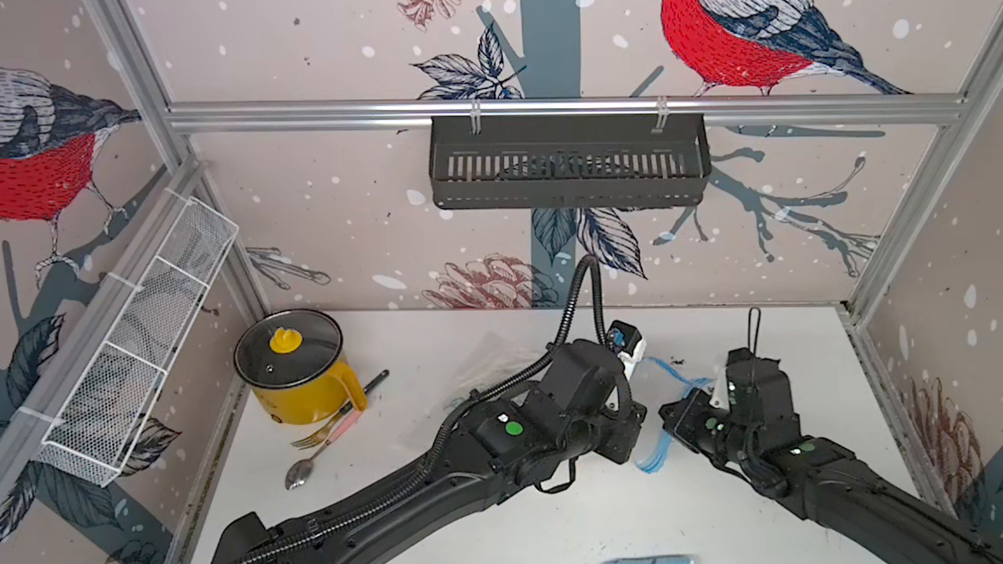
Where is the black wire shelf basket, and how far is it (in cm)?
(481, 161), 95.6 cm
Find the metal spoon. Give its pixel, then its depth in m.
(299, 472), 1.010 m
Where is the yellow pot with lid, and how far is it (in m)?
(296, 369), 0.983 m
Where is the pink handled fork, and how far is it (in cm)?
(306, 459), 100.9 cm
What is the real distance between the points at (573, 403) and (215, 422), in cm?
81.3
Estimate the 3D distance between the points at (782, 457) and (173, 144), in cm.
96.2
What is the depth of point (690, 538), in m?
0.932
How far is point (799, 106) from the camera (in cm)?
91.9
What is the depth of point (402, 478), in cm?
50.3
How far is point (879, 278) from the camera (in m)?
1.197
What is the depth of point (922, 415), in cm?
107.8
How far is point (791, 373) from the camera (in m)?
1.138
